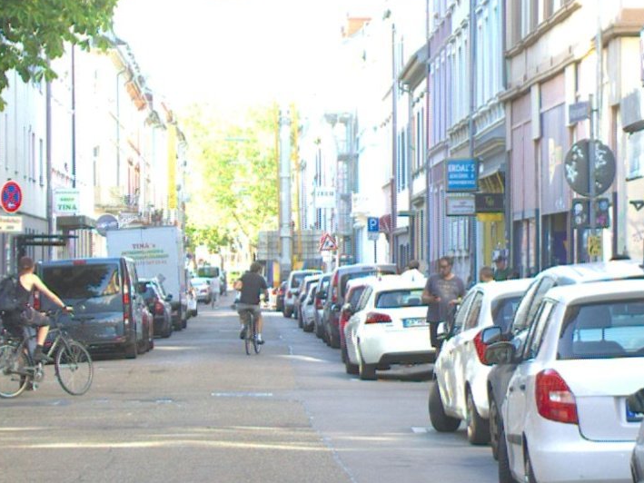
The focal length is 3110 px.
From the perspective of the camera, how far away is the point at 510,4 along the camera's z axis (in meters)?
72.1

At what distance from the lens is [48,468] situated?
77.7 feet

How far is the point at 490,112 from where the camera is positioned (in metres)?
77.3

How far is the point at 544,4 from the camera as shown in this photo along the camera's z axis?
62799 millimetres

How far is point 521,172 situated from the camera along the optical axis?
223 feet

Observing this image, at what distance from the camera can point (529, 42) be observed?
68555mm
